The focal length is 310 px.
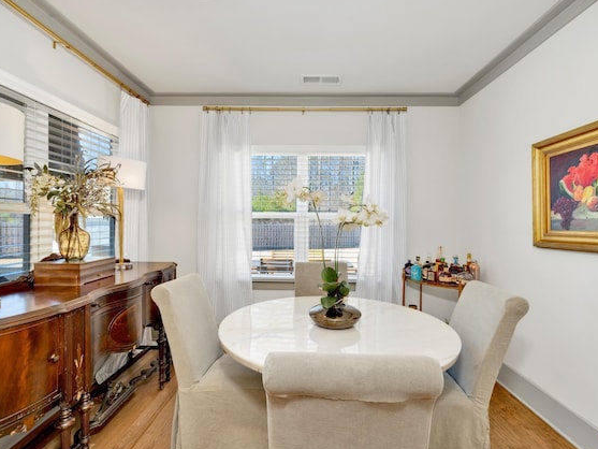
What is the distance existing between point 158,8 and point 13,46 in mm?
888

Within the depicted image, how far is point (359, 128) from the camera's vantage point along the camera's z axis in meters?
3.33

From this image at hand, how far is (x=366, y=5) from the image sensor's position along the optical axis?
1967mm

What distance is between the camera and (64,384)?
1447mm

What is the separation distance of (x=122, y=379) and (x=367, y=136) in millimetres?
3196

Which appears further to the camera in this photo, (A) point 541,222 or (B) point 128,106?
(B) point 128,106

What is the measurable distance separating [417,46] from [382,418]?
2589 millimetres

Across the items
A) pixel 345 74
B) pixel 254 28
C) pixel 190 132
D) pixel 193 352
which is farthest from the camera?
pixel 190 132

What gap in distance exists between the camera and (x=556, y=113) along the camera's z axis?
2.04 m

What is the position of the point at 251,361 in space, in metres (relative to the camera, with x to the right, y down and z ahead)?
(-0.20, 0.57, 1.27)

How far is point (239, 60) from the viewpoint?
264cm

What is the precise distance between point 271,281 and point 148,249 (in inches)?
54.3

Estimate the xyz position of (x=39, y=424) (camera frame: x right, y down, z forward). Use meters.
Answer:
(-1.57, 1.21, 1.86)

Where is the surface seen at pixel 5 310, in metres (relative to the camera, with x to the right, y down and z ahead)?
(-1.22, 0.36, 1.28)

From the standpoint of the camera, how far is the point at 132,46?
245cm

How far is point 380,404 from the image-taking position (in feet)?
2.67

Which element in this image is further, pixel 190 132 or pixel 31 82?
pixel 190 132

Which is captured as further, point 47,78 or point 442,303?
point 442,303

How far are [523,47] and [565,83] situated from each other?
1.83 feet

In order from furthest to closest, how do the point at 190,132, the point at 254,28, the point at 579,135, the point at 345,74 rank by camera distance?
the point at 190,132, the point at 345,74, the point at 254,28, the point at 579,135

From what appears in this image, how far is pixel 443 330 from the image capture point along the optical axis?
159 centimetres

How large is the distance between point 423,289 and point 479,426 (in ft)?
6.87

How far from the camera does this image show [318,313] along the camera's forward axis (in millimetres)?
1677
